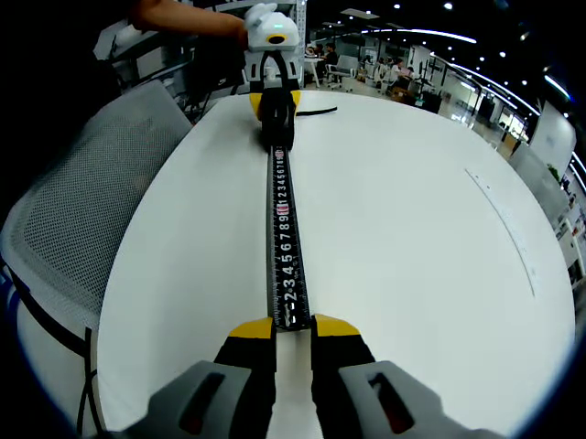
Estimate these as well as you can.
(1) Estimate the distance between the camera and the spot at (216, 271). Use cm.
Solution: 15.0 cm
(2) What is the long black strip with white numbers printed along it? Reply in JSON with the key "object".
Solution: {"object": "tape measure"}
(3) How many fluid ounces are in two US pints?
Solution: 32 fluid ounces
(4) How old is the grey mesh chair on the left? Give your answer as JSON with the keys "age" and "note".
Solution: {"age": null, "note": "The chair's age can't be told from the photo."}
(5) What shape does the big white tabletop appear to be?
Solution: Rounded, roughly oval
